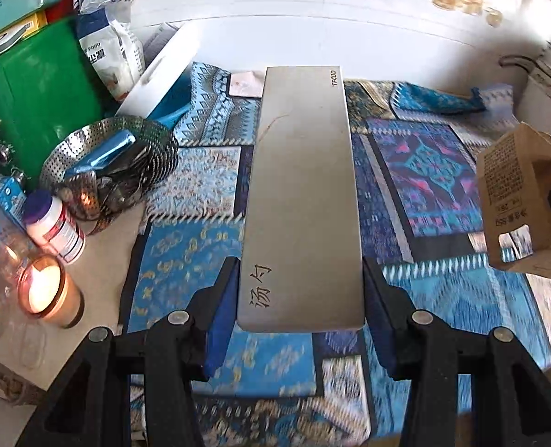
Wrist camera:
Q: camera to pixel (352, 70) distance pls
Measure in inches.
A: 19.2
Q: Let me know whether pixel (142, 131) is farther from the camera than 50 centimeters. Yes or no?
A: no
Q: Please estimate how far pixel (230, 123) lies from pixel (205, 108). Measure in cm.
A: 5.5
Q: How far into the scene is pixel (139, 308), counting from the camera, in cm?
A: 27.0
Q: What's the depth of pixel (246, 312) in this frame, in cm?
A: 10.5
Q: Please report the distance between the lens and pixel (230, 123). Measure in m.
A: 0.471
